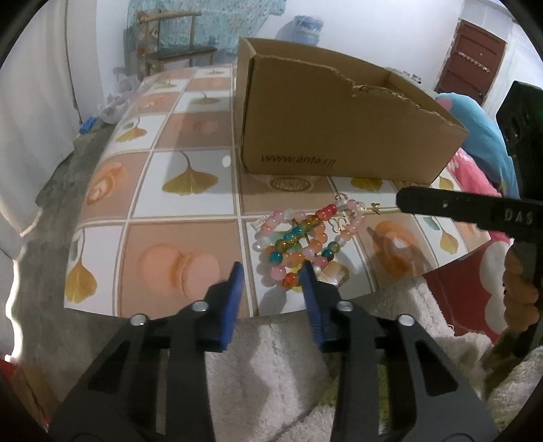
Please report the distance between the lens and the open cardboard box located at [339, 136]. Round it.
7 inches

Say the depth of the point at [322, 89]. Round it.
5 inches

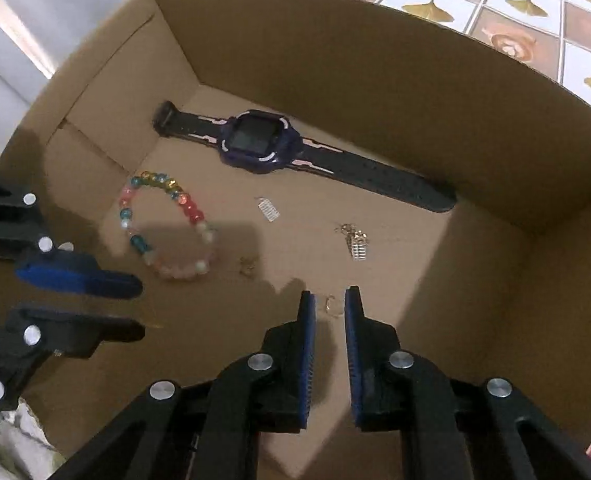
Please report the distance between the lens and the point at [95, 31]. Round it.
6 inches

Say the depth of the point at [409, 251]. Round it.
7 inches

